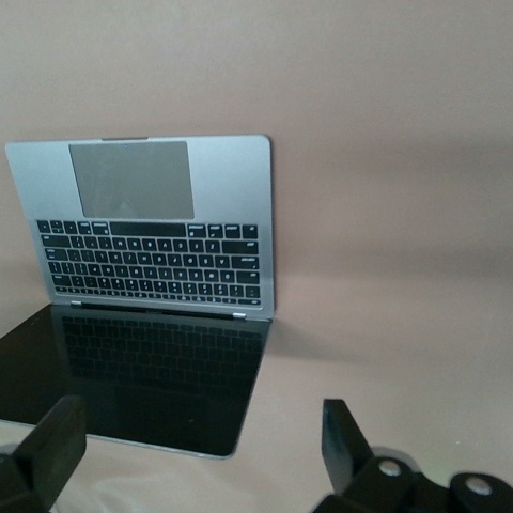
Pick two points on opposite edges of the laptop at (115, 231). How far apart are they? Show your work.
Actual span: about 26.3 cm
Endpoints: (86, 402), (131, 139)
Apparent span = sqrt((131 - 86)^2 + (402 - 139)^2) = 267 px
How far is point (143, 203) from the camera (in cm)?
45.6
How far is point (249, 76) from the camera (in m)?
0.386
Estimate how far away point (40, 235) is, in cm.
50.5
